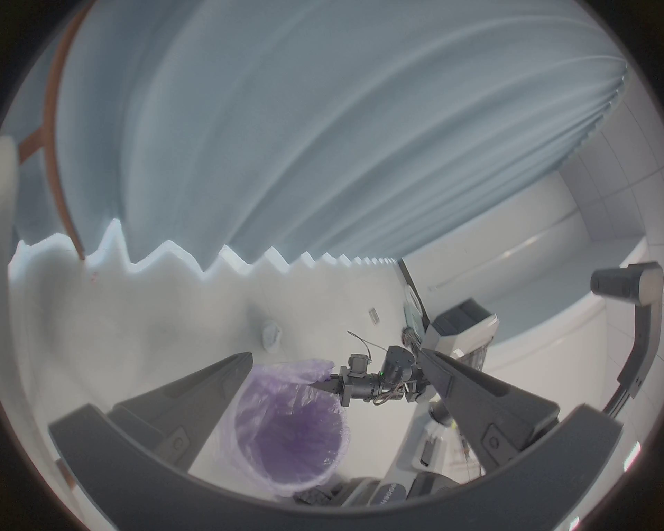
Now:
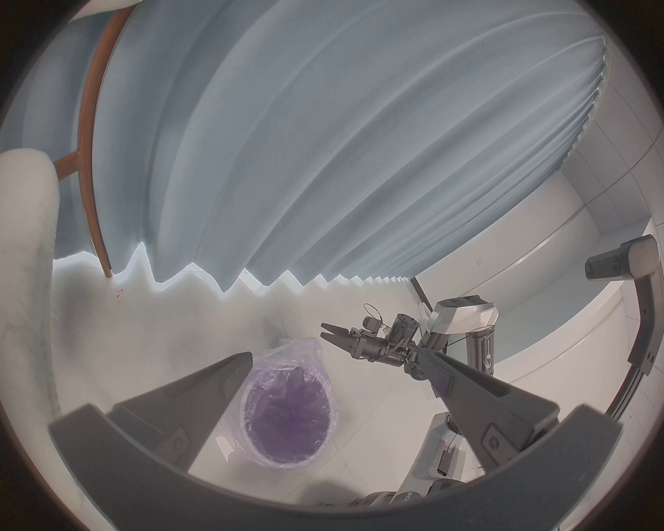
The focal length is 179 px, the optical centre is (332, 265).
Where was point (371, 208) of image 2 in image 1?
[366, 186]
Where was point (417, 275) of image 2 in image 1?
[404, 257]
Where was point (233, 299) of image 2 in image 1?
[215, 279]
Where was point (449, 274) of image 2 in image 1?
[436, 258]
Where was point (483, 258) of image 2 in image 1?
[471, 246]
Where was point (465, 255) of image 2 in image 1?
[454, 241]
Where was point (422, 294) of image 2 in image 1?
[408, 276]
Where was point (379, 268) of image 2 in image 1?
[369, 248]
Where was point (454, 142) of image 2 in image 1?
[462, 125]
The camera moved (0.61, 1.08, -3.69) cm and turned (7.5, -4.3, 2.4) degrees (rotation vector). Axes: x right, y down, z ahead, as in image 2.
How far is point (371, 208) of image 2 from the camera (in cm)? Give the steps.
In image 1: (366, 186)
Lens distortion: small
With the camera's turn undone = (366, 186) rotated by (-7.5, 4.3, -2.4) degrees = (375, 210)
Parallax in x = 375 − 371 = 4 px, too small to triangulate
Estimated depth ≈ 58.9 cm
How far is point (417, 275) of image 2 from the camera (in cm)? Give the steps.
In image 1: (404, 257)
Lens distortion: small
With the camera's turn undone = (404, 257) rotated by (-7.5, 4.3, -2.4) degrees = (420, 277)
Parallax in x = 420 − 417 = 3 px, too small to triangulate
Estimated depth ≈ 234.9 cm
